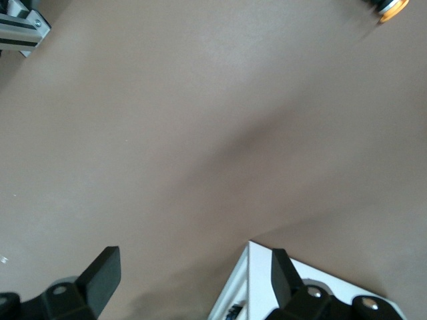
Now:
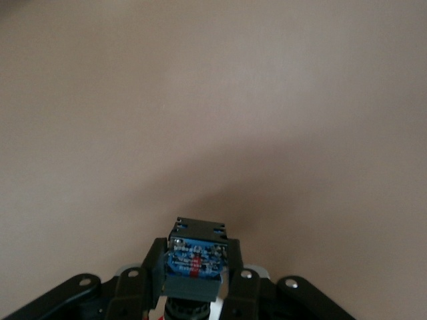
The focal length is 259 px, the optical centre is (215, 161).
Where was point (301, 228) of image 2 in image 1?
[247, 207]
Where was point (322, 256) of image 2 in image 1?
[267, 223]
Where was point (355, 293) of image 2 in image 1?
[296, 243]
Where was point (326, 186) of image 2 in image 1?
[257, 175]
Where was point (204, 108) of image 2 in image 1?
[155, 137]
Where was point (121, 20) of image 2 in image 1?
[77, 85]
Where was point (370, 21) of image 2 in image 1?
[259, 49]
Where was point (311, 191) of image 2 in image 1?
[247, 180]
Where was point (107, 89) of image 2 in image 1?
[83, 136]
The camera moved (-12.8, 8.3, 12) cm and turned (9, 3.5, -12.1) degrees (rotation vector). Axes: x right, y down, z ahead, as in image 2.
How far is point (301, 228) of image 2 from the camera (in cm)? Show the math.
In image 1: (247, 207)
Lens distortion: small
Corrected for the turn = (247, 207) rotated by (-9, -3.5, 12.1) degrees = (217, 254)
Parallax in x = 217 - 301 = -84 px
Pixels from centre = 217 - 215 = 2 px
Depth = (focal length · move right - pixels from centre · move ahead) / parallax = (259 · (-12.8) - 2 · 12) / (-84) = (-3315.2 - 24) / (-84) = -3339.2 / (-84) = 39.8 cm
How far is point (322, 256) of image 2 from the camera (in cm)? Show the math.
In image 1: (267, 223)
Lens distortion: small
Corrected for the turn = (267, 223) rotated by (-9, -3.5, 12.1) degrees = (234, 276)
Parallax in x = 234 - 322 = -88 px
Pixels from centre = 234 - 215 = 19 px
Depth = (focal length · move right - pixels from centre · move ahead) / parallax = (259 · (-12.8) - 19 · 12) / (-88) = (-3315.2 - 228) / (-88) = -3543.2 / (-88) = 40.3 cm
